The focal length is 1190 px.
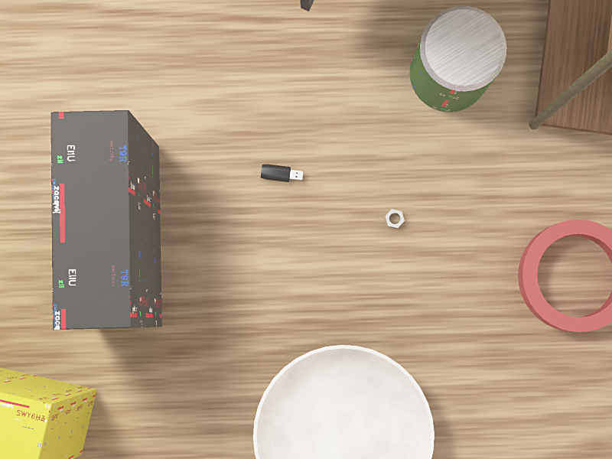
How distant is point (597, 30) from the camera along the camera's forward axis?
1114mm

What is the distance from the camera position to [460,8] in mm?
1016

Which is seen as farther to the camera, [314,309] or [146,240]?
[314,309]

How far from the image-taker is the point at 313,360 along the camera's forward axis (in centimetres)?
107.3

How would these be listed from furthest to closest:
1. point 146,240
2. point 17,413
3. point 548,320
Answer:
point 548,320 > point 146,240 > point 17,413

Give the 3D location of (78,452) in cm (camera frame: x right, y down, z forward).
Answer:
(-20.5, 20.1, 107.4)

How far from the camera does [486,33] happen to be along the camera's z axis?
101.3 centimetres

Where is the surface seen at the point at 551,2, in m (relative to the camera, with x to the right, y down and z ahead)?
(0.230, -0.212, 1.116)

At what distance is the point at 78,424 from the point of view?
3.415ft

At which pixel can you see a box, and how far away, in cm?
(105, 222), 91.6 cm

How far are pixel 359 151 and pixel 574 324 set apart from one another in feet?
0.831

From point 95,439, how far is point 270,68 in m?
0.381

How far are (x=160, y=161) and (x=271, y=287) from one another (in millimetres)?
157

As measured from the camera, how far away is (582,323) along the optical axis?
108.0 cm

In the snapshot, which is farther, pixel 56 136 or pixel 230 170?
pixel 230 170

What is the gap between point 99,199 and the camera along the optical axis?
91.8 cm

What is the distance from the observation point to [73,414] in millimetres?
1004

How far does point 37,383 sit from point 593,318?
0.498 metres
